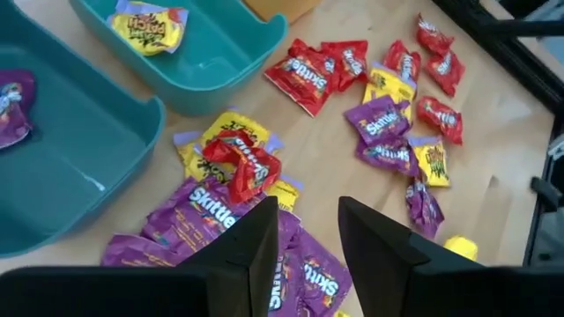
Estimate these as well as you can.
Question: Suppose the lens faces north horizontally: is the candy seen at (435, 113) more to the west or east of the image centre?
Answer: east

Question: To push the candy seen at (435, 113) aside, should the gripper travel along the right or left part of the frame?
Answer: right

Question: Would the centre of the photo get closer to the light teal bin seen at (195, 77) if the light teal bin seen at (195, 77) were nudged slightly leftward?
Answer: no

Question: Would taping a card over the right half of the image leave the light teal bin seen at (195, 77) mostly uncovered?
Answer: yes

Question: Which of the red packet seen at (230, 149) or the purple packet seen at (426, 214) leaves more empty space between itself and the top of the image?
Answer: the purple packet

